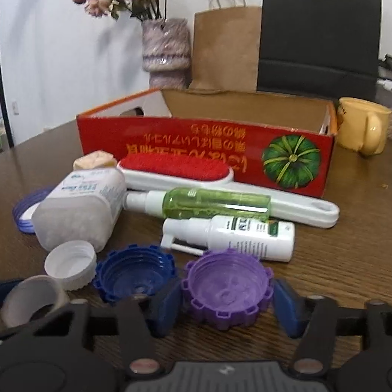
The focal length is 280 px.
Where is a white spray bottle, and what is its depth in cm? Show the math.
Pixel: (231, 236)
Opposite edges: (162, 231), (294, 242)
Size in pixels = √((294 - 162)² + (242 - 231)²) = 132 px
Physical size ≈ 9.7 cm
Depth = focal length · physical size / size in pixels = 280 · 9.7 / 132 = 20.6 cm
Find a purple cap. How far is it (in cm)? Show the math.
Pixel: (226, 294)
Opposite edges: (225, 250), (231, 326)
Size in pixels = √((231 - 225)² + (326 - 250)²) = 76 px
Physical size ≈ 4.4 cm
Depth = focal length · physical size / size in pixels = 280 · 4.4 / 76 = 16.2 cm
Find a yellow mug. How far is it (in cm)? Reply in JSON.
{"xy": [364, 130], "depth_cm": 38.7}
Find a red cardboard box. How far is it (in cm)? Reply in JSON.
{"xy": [204, 155], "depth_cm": 29.2}
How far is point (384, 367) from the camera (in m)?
0.051
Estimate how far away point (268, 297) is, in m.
0.145
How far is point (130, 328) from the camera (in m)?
0.073
